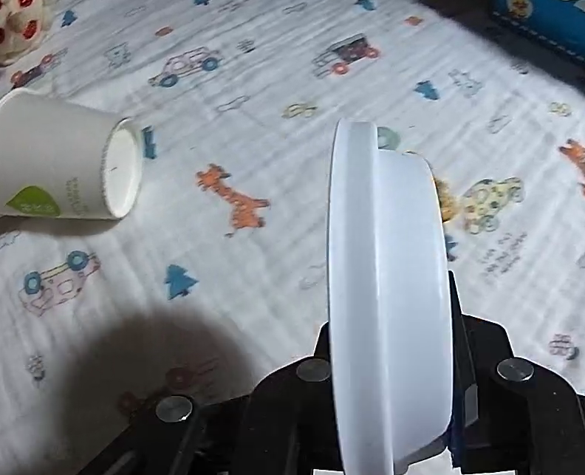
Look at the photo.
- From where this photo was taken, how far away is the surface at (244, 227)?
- 9.5 in, roughly.
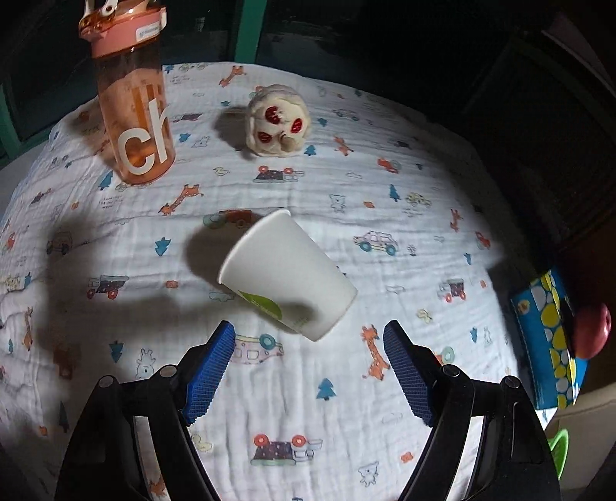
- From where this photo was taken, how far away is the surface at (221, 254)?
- 8.0 in, roughly.
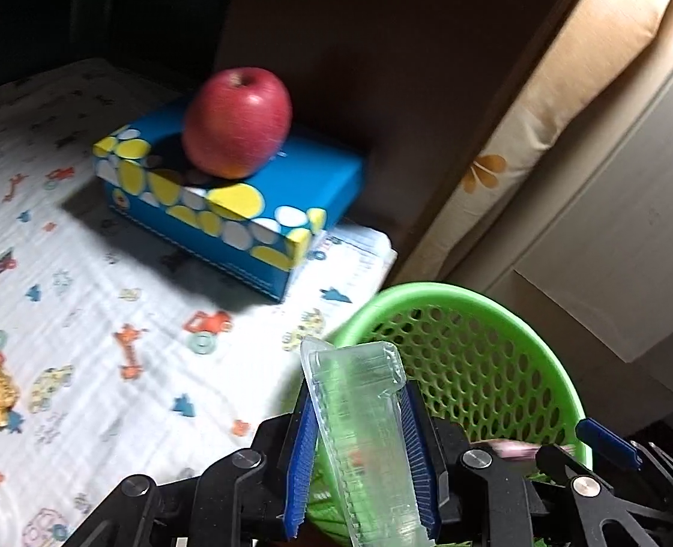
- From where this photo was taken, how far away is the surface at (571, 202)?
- 20.0 in, roughly.
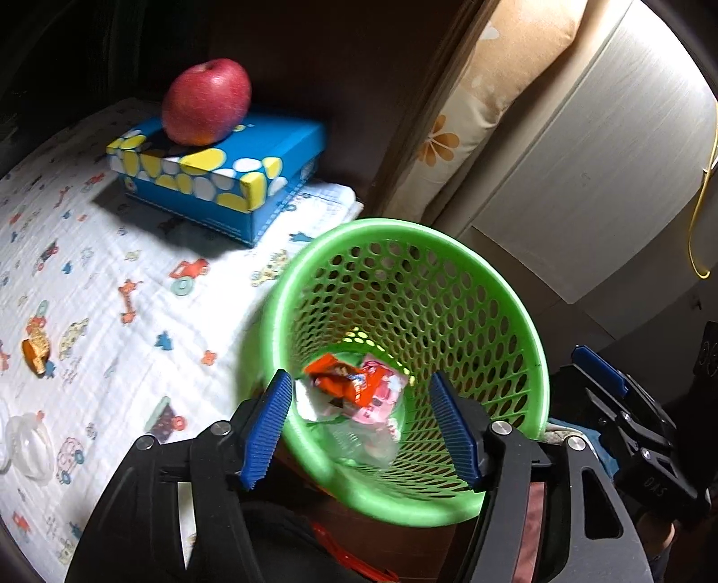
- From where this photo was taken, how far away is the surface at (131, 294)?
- 7.7 in, roughly.
